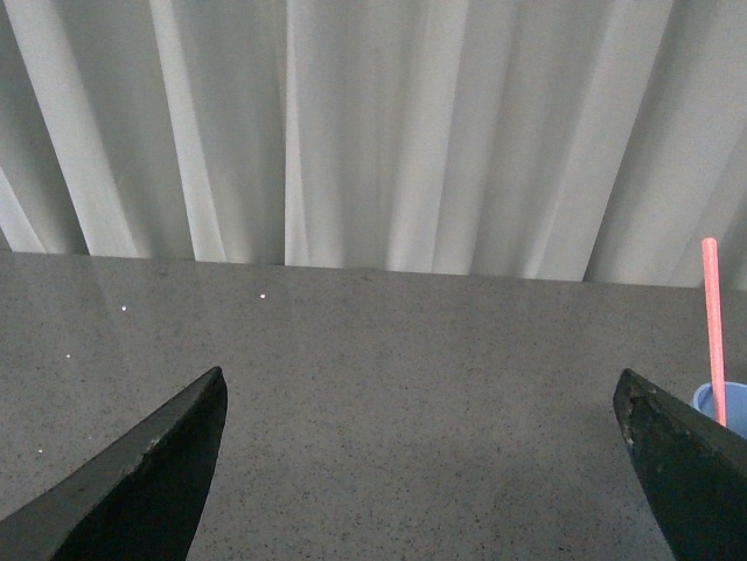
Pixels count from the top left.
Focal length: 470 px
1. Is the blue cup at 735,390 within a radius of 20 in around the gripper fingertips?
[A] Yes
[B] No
A
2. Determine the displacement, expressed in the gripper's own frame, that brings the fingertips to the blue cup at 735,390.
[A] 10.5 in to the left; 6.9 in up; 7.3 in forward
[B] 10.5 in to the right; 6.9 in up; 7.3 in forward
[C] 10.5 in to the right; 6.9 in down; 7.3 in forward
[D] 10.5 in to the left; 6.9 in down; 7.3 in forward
C
